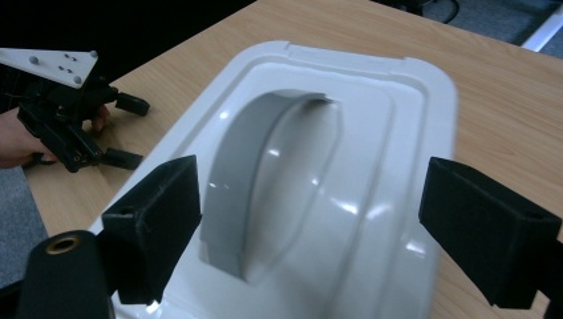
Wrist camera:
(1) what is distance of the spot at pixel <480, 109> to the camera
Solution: I'd estimate 0.340 m.
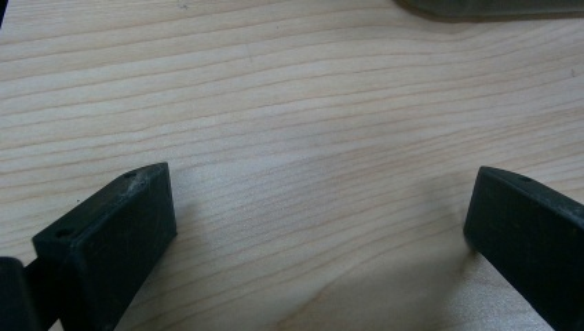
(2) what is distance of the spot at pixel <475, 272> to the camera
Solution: I'd estimate 0.092 m.
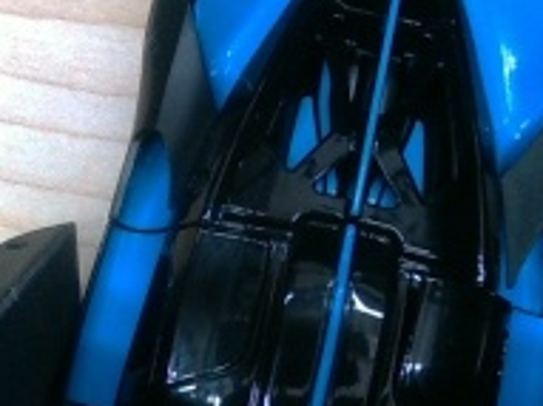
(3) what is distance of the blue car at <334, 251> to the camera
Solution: I'd estimate 0.075 m.
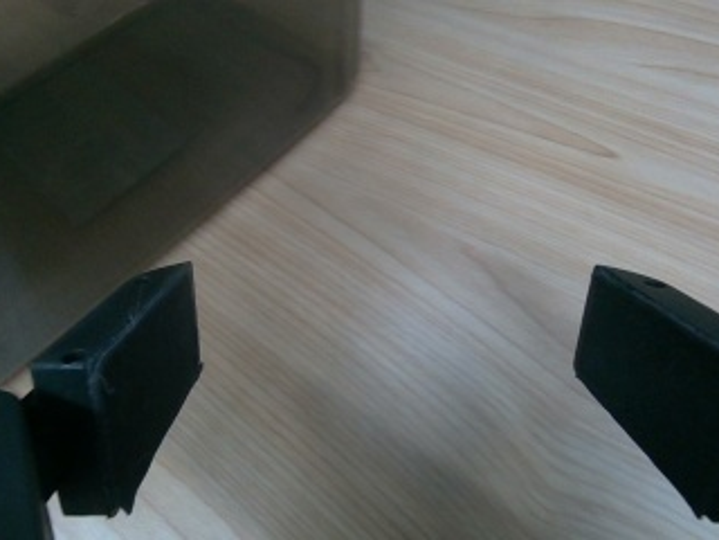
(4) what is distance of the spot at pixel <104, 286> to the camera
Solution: I'd estimate 0.151 m.
